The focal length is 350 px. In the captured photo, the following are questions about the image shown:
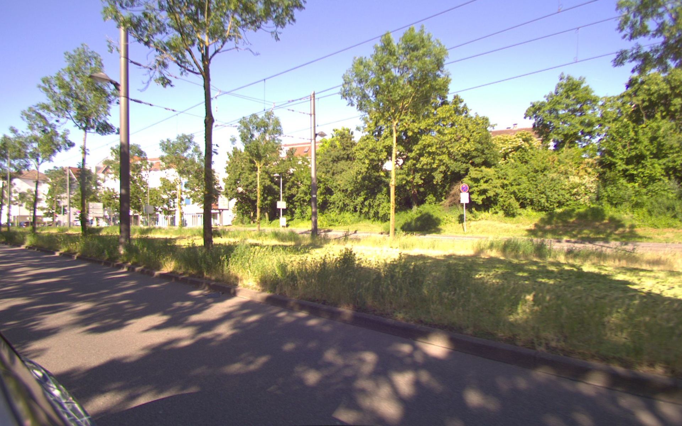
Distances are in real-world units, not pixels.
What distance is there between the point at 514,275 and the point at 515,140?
22520 mm

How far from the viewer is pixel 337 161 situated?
45.4m

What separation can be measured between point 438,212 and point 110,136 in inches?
899

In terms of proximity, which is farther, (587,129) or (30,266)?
(587,129)

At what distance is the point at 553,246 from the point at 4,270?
17.0 metres

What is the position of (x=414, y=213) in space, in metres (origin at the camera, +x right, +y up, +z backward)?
(6.78, -0.16, -30.52)

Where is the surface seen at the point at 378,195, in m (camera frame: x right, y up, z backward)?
(4.10, 1.52, -33.99)

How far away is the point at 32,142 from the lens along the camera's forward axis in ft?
71.7

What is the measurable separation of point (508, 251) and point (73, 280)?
12786mm

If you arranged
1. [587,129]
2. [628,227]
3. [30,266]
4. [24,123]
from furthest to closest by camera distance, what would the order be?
1. [587,129]
2. [24,123]
3. [628,227]
4. [30,266]

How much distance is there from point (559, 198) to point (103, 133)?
2584 centimetres

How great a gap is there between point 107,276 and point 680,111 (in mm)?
36257

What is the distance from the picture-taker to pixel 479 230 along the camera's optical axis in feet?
80.6

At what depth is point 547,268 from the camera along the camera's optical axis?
8788mm

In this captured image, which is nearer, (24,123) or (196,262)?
(196,262)

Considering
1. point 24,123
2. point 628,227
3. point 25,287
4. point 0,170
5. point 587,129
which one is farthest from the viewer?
point 0,170

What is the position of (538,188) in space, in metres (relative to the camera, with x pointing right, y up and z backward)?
(13.35, 1.48, -23.32)

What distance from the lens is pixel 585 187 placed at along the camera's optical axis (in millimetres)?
22367

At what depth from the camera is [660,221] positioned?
61.4 feet

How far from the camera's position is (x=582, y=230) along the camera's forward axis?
2054cm

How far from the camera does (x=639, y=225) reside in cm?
1921

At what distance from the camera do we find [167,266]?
9.02m

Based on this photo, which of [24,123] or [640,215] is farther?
[24,123]
